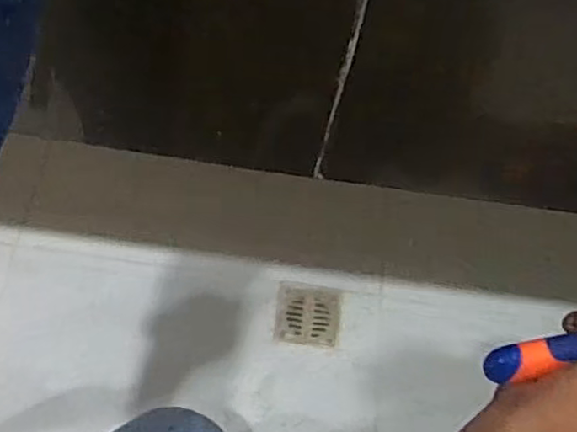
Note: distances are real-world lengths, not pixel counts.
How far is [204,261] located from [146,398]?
0.240 meters

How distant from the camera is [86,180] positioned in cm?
114.5

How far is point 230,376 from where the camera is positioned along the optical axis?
98.4 centimetres

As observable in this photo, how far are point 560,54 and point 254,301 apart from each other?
55.2 centimetres

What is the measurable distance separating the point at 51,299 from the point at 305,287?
41.2cm

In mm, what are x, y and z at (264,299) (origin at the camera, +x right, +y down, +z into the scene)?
(-39, 136, 1057)

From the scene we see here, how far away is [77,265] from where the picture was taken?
100.8 cm

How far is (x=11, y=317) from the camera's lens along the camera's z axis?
3.156 feet

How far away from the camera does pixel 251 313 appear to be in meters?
1.036

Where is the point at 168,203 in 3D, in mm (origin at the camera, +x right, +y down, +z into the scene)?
(-223, -23, 1215)

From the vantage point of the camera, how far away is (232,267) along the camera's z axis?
3.460ft

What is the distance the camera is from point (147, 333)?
0.986 meters

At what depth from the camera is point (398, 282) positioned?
1131mm

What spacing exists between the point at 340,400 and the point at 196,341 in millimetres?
242

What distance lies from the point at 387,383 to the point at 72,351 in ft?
1.584

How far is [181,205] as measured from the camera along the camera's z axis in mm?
1212

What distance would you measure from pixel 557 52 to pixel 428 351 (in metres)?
0.466

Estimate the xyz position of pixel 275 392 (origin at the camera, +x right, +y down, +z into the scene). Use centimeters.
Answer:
(-2.1, 27.1, 98.4)
